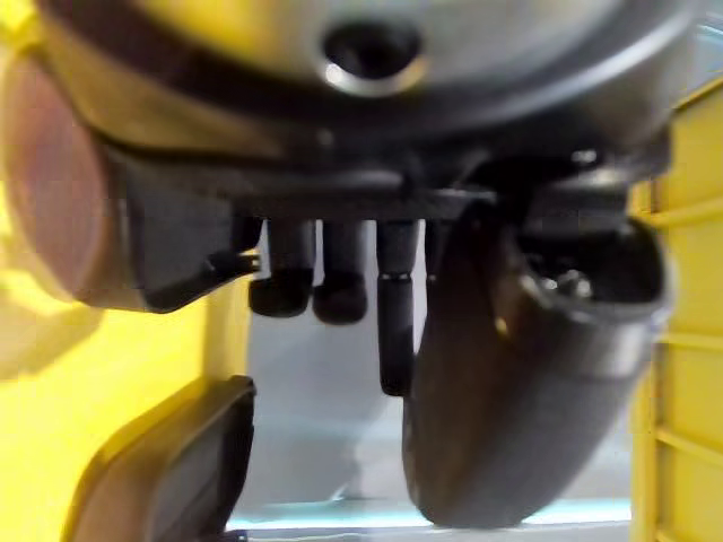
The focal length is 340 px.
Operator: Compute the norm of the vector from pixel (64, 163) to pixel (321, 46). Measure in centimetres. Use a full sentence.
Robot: The actual distance between pixel (64, 163) and pixel (321, 46) is close to 8.1 centimetres.
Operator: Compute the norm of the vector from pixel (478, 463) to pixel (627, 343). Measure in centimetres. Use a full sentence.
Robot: The actual distance between pixel (478, 463) and pixel (627, 343) is close to 3.7 centimetres.
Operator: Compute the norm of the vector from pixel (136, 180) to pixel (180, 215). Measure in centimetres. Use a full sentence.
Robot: The actual distance between pixel (136, 180) and pixel (180, 215) is close to 1.9 centimetres.
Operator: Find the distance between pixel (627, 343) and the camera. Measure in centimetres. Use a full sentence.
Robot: Measured from the camera, pixel (627, 343) is 4.4 centimetres away.
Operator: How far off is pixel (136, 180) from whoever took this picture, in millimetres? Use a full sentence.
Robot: Pixel (136, 180) has a depth from the camera of 70 millimetres.
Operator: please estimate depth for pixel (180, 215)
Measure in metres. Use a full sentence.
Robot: Pixel (180, 215) is at a depth of 0.089 metres.
